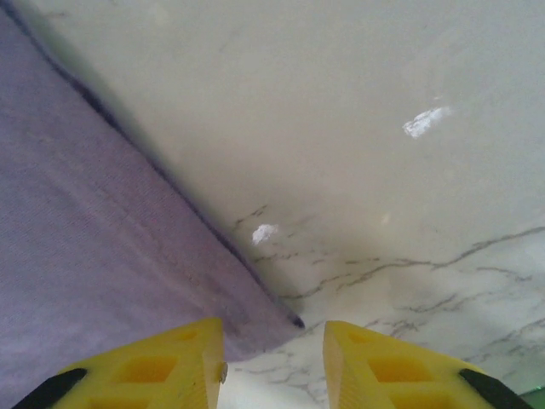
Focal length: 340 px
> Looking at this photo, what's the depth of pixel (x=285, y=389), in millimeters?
120 millimeters
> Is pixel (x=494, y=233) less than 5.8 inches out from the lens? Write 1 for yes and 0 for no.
1
